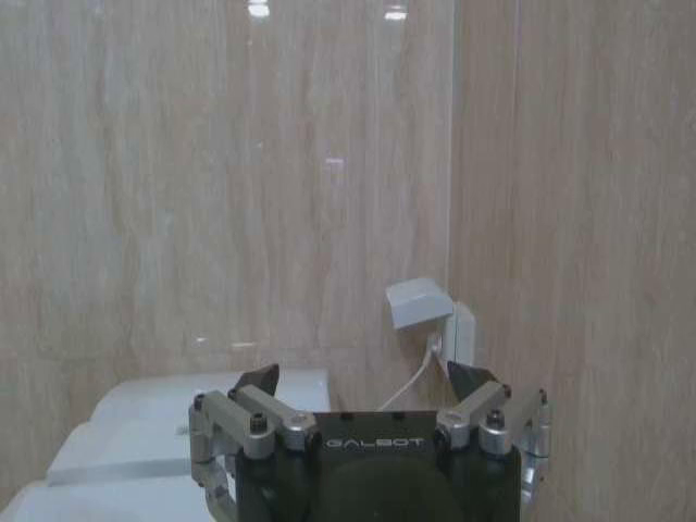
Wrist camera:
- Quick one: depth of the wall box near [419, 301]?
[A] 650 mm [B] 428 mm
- [A] 650 mm
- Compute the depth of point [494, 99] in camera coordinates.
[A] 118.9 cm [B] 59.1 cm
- [B] 59.1 cm
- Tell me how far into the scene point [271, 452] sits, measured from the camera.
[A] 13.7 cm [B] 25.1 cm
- [A] 13.7 cm
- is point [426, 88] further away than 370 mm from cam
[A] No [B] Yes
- [B] Yes
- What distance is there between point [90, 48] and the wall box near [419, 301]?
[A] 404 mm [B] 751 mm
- [B] 751 mm
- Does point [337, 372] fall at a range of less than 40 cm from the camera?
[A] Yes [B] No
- [B] No
